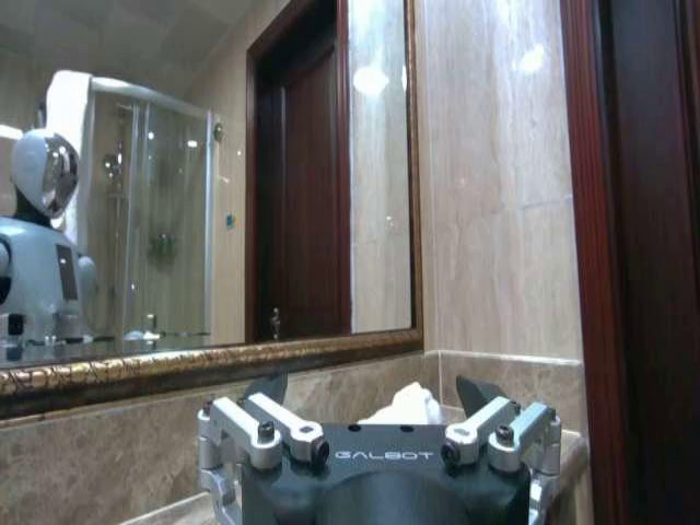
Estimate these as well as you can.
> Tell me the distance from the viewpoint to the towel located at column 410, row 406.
2.0 feet
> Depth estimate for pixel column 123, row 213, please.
6.8 feet
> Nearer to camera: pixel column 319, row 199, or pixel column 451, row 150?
pixel column 451, row 150
